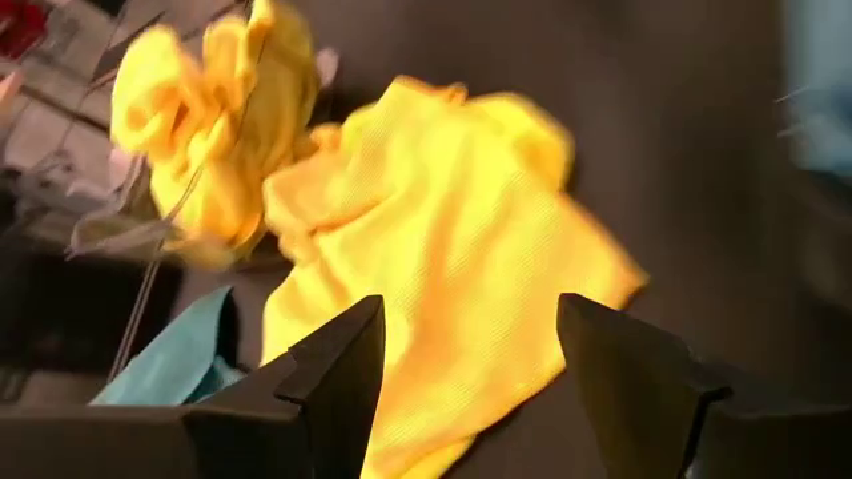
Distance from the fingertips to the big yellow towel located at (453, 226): 12.5cm.
